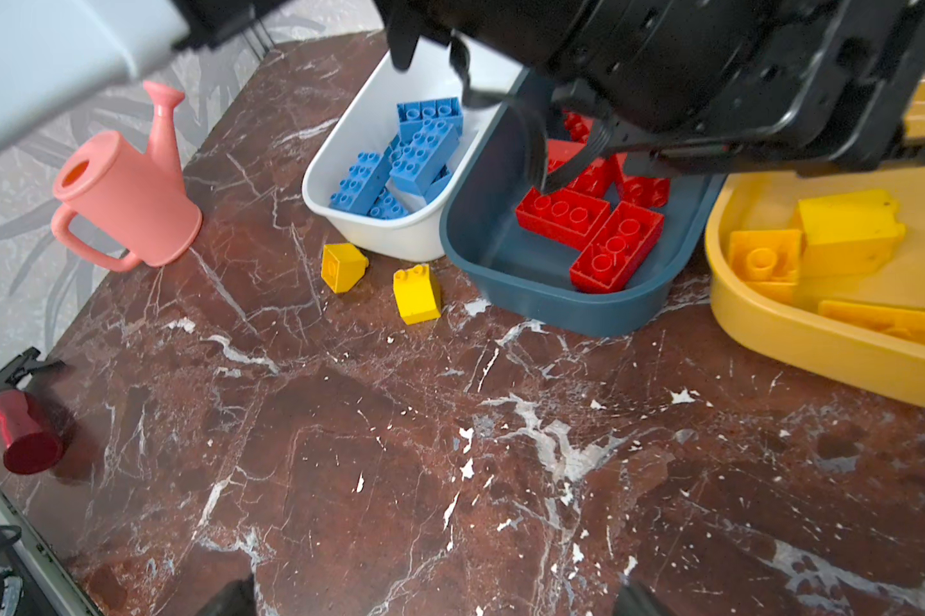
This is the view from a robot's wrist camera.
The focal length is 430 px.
With only rightward moves allowed in the camera's view, which of the small yellow lego seen at (415, 285) or the yellow brick seen at (915, 323) should be moved to close the gap between them?

The small yellow lego.

If the camera were pointing due south, would the yellow brick seen at (915, 323) be west or east of the small yellow lego seen at (415, 285)?

West.

If two balls were rolled at equal speed straight from the camera, one to the small yellow lego seen at (415, 285) and one to the yellow brick seen at (915, 323), which object would be hit first, the small yellow lego seen at (415, 285) or the yellow brick seen at (915, 323)?

The yellow brick.

